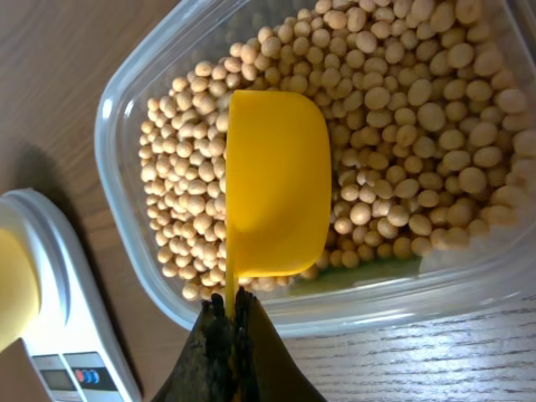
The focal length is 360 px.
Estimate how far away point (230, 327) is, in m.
0.082
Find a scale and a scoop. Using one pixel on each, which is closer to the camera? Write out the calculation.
Scale: at (79, 363), depth ~ 32.7 cm
Scoop: at (277, 137), depth ~ 10.8 cm
Comparison: 10.8 < 32.7
Closer: scoop
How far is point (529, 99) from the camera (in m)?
0.092
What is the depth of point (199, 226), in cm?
15.4
